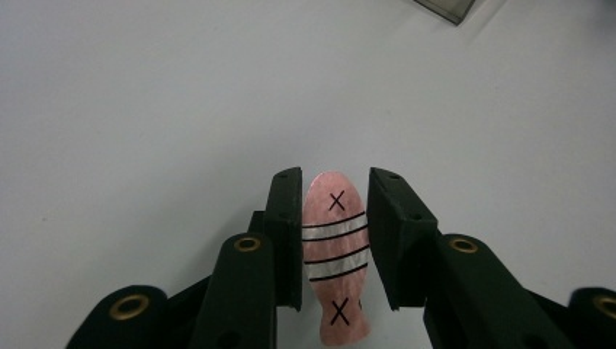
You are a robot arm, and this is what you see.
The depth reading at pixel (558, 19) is nine inches.
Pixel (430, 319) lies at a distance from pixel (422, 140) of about four inches.
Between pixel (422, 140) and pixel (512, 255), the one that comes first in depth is pixel (512, 255).
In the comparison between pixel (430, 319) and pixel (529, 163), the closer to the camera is pixel (430, 319).
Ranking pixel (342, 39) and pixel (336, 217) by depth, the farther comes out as pixel (342, 39).
